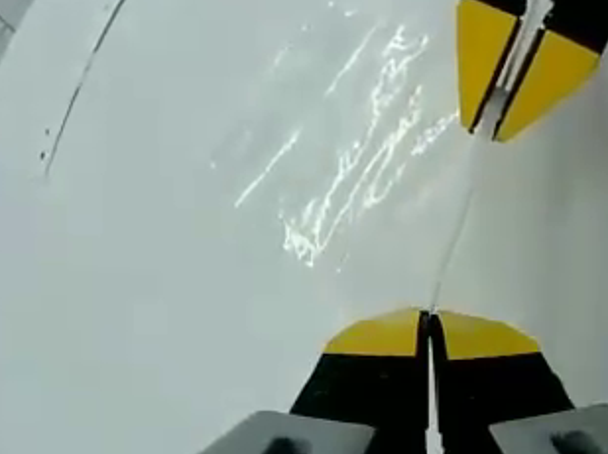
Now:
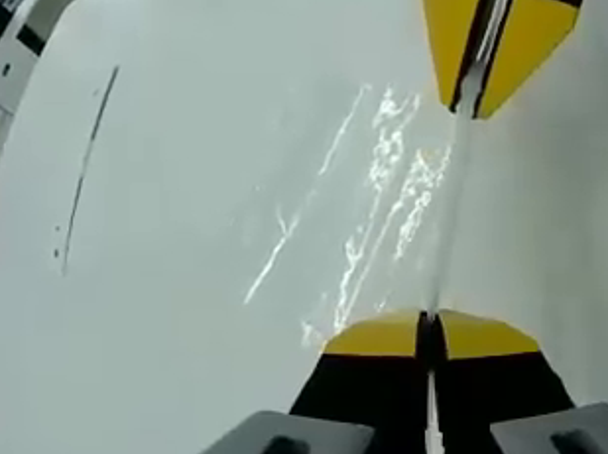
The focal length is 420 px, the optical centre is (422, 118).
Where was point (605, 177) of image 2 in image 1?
[572, 161]
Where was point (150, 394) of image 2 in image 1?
[109, 307]
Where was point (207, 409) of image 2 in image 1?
[162, 327]
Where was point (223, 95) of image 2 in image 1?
[227, 30]
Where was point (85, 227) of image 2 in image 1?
[72, 140]
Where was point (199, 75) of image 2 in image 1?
[207, 9]
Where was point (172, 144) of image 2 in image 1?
[170, 70]
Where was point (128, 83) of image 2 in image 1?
[136, 8]
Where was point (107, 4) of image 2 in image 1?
out of view
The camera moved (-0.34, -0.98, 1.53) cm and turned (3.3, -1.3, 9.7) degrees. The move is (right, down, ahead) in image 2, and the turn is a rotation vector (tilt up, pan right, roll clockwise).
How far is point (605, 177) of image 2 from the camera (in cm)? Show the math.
In image 1: (572, 161)
Lens distortion: too large to triangulate
Depth by eye ≈ 20.3 cm
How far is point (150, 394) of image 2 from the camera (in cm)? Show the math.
In image 1: (109, 307)
Lens distortion: too large to triangulate
Depth by eye ≈ 22.0 cm
